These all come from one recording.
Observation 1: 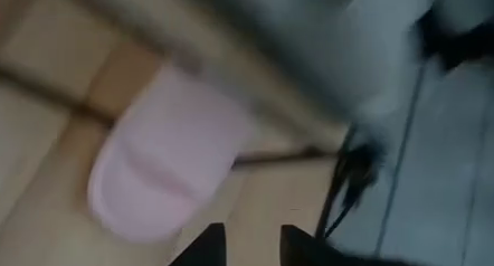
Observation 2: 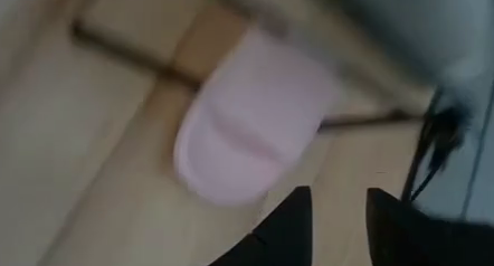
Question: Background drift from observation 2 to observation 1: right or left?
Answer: left

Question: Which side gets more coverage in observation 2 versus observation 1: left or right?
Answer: left

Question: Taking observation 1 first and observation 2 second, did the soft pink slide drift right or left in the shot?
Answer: right

